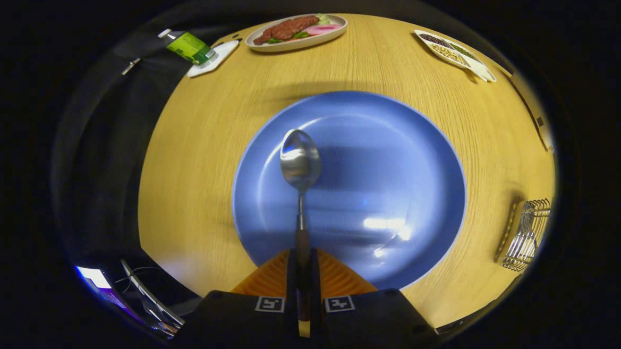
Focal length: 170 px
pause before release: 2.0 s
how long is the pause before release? 2.0 seconds
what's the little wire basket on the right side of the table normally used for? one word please storage
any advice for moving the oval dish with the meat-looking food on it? keep it level so nothing slides off
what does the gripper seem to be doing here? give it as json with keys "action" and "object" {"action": "holding", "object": "spoon"}
Is the spot at [215, 225] farther from the camera than the blue plate at pixel [418, 161]? (Y/N) Y
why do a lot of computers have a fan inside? it moves air over the hot parts to keep them from overheating.
By how much does the camera's distance to the spot at [179, 182] exceed its distance to the spot at [242, 235]? Answer in centimetres. Tell me briefly. Close to 7 centimetres.
How far does the spot at [242, 235] sit from the blue plate at pixel [418, 161]? Answer in centimetres. Tell me briefly. Somewhere around 18 centimetres.
